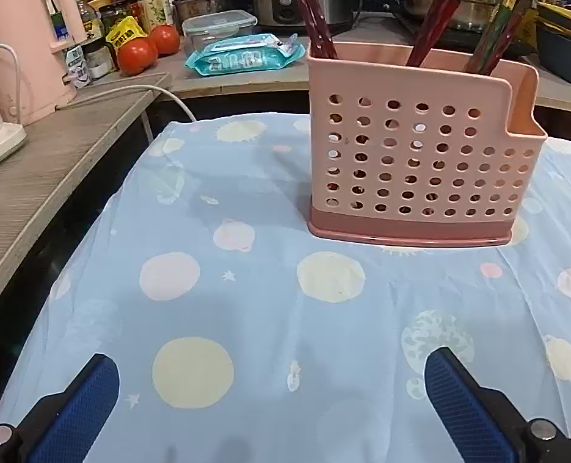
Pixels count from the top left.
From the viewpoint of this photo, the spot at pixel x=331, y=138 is 25.6 centimeters away.
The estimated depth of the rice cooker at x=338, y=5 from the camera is 73.6 centimeters.
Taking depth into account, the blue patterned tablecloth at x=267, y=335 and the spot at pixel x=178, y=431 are 8.5 centimeters apart.
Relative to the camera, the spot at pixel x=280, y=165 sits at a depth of 38.6 centimeters.
